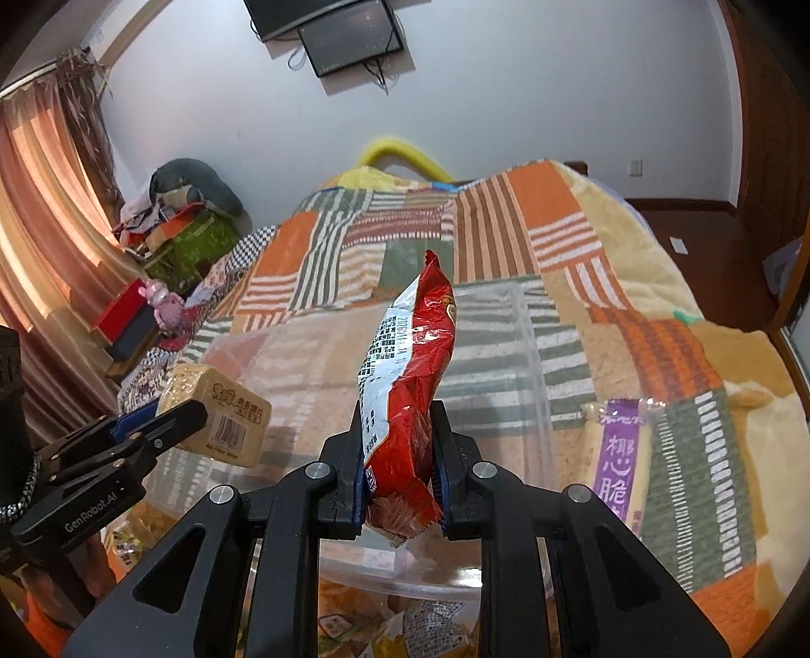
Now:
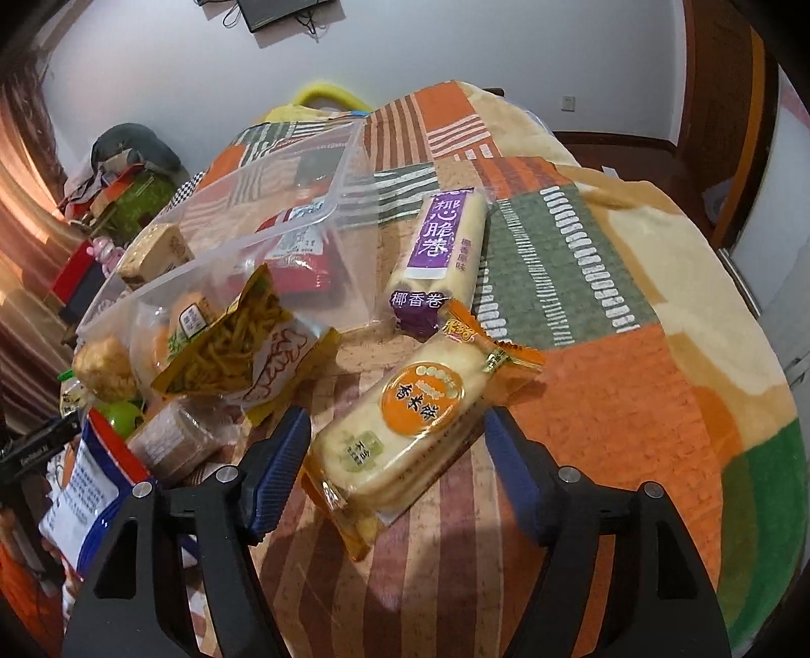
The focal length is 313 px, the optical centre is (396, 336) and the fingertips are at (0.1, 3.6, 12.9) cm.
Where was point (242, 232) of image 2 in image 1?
[332, 376]
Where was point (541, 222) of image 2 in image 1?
[693, 447]
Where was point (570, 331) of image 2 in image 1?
[692, 581]
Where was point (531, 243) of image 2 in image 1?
[682, 478]
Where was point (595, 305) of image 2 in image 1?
[717, 550]
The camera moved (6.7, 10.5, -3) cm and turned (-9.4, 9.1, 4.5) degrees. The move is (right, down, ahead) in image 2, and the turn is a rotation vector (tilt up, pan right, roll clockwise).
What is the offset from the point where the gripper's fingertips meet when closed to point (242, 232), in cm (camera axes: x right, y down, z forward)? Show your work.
Match in image 1: (332, 376)
Lens distortion: too large to triangulate
Depth by eye ≈ 28.0 cm
Right of the camera ≈ -15.8 cm
Down from the camera ≈ -10.7 cm
From the fingertips = (right, down, depth) − fingertips = (-15.8, -10.7, 28.0) − (0.1, 3.6, 12.9) = (-15.9, -14.3, 15.1) cm
Between the fingers? no
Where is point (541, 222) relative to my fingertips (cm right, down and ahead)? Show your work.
Match in image 1: (693, 447)
Lens distortion: too large to triangulate
Depth by eye ≈ 17.9 cm
Right of the camera ≈ 9.5 cm
Down from the camera ≈ -7.4 cm
From the fingertips = (right, down, depth) − fingertips = (9.5, -7.4, 17.9) − (0.1, 3.6, 12.9) = (9.4, -11.0, 5.0) cm
Between the fingers? no
